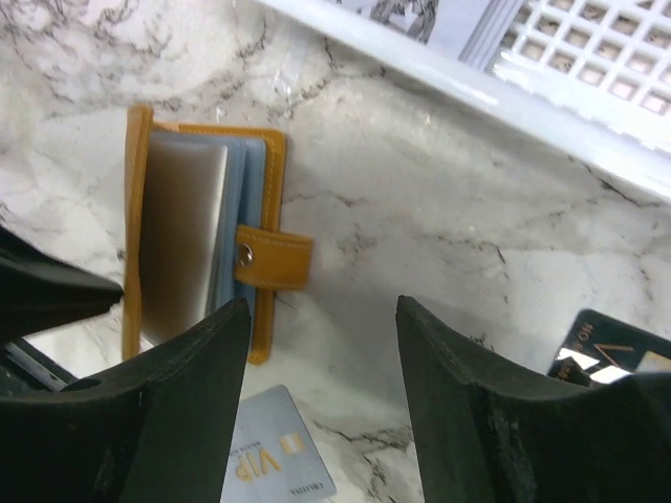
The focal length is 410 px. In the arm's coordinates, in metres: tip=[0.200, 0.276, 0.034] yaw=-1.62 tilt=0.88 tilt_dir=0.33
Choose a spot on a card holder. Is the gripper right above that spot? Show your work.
Card holder: at (213, 177)
Going straight down, the gripper lands at: (344, 298)
Offset right in the image ≈ -0.040 m
Offset up in the image ≈ 0.048 m
Image right, in the arm's axes = (cos(yaw), sin(yaw)) = (cos(-1.62), sin(-1.62)) = (-0.049, -0.999)
Image up, in the arm's axes = (-sin(yaw), cos(yaw)) = (0.999, -0.049)
Move = offset right × image right + offset up × image up = -0.040 × (-0.049, -0.999) + 0.048 × (0.999, -0.049) = (0.050, 0.038) m
Goal = tip + move = (0.200, 0.276) + (0.050, 0.038) = (0.250, 0.314) m
Length of the move = √(0.050² + 0.038²) = 0.063 m
Lined up (within 0.02 m)? 0.063 ≥ 0.02, so no
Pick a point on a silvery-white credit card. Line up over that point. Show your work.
Silvery-white credit card: at (276, 465)
Going straight down, the gripper lands at: (344, 298)
Offset right in the image ≈ -0.037 m
Offset up in the image ≈ -0.082 m
Image right, in the arm's axes = (cos(yaw), sin(yaw)) = (cos(-1.62), sin(-1.62)) = (-0.049, -0.999)
Image up, in the arm's axes = (-sin(yaw), cos(yaw)) = (0.999, -0.049)
Move = offset right × image right + offset up × image up = -0.037 × (-0.049, -0.999) + (-0.082) × (0.999, -0.049) = (-0.080, 0.041) m
Goal = tip + move = (0.200, 0.276) + (-0.080, 0.041) = (0.120, 0.317) m
Length of the move = √((-0.080)² + 0.041²) = 0.090 m
Already lined up (within 0.02 m)? 0.090 ≥ 0.02, so no
